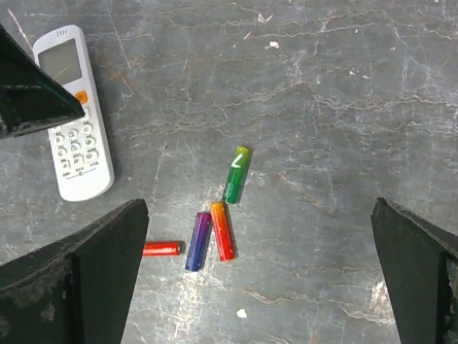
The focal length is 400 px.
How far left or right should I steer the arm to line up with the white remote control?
About 5.5in left, I think.
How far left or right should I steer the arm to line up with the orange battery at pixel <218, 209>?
About 1.2in left, I think.
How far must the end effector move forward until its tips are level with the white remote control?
5.0in in the pointing direction.
